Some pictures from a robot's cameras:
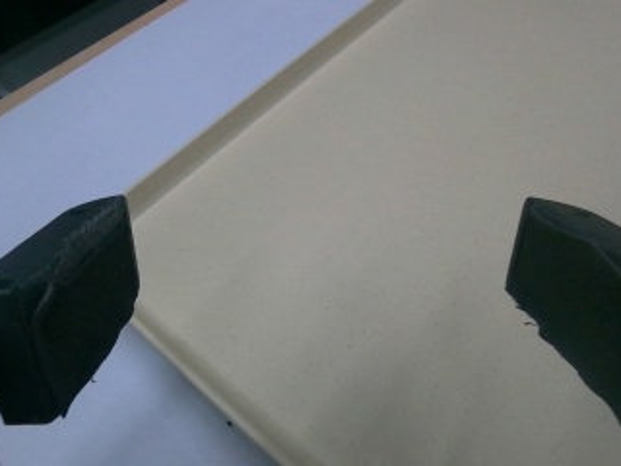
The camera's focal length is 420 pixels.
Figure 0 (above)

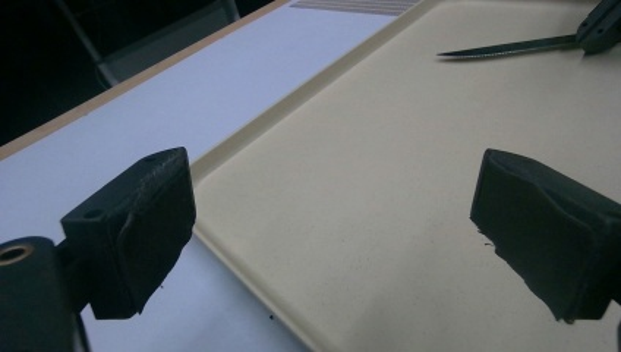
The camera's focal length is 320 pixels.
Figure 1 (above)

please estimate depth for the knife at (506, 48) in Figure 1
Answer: The distance between the camera and the knife at (506, 48) in Figure 1 comes out to 26.0cm.
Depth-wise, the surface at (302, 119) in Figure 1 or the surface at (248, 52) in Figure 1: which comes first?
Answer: Comparing the surface at (302, 119) in Figure 1 and the surface at (248, 52) in Figure 1, the smaller distance from the camera belongs to the surface at (302, 119) in Figure 1.
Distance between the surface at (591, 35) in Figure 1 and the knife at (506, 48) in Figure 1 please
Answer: The distance of the surface at (591, 35) in Figure 1 from the knife at (506, 48) in Figure 1 is about 5.2cm.
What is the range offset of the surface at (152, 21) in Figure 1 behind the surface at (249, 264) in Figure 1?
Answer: Measured from the camera, the surface at (152, 21) in Figure 1 sits behind the surface at (249, 264) in Figure 1 by 141.0cm.
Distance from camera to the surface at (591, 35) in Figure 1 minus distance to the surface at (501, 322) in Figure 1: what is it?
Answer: The additional distance from the camera to the surface at (591, 35) in Figure 1, beyond the surface at (501, 322) in Figure 1, is 9.2cm.
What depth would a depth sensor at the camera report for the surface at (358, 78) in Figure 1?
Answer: From where the picture was taken, the surface at (358, 78) in Figure 1 is about 28.6cm away.
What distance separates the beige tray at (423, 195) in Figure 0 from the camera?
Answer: The beige tray at (423, 195) in Figure 0 is at a depth of 19.4cm.
